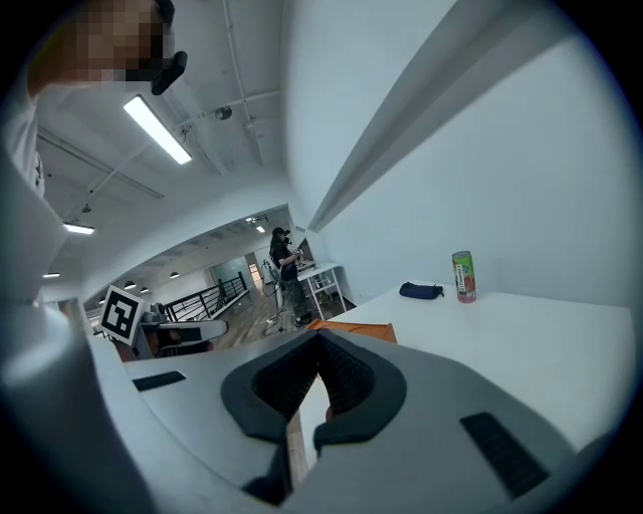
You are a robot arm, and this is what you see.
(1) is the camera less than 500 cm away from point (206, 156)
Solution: yes
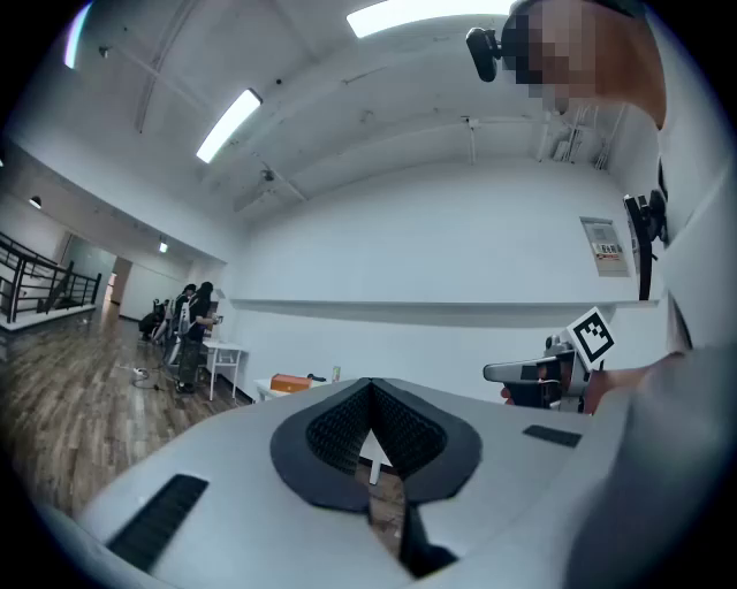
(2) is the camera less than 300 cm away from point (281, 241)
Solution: yes
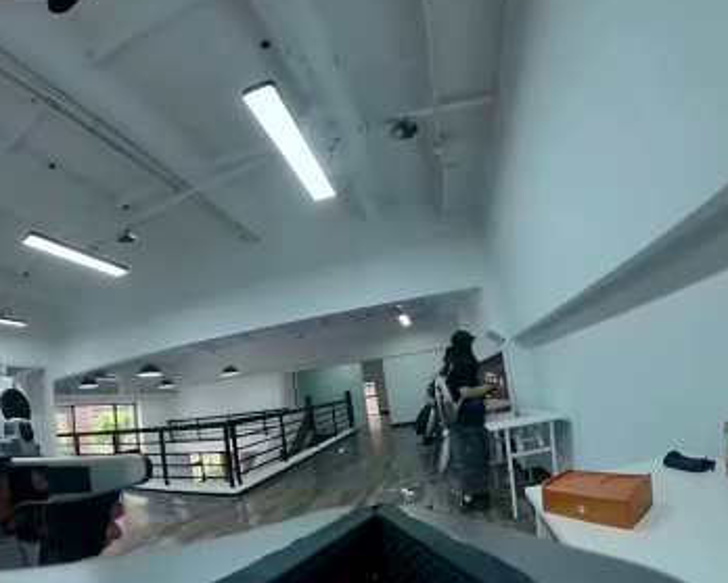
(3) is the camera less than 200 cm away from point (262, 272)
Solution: no
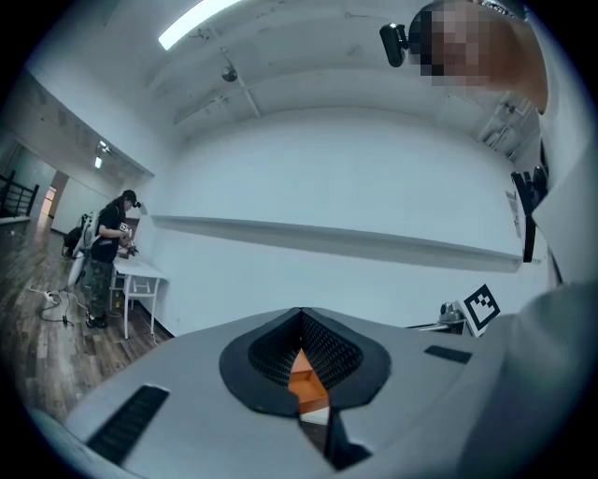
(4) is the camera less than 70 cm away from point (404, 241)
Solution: no
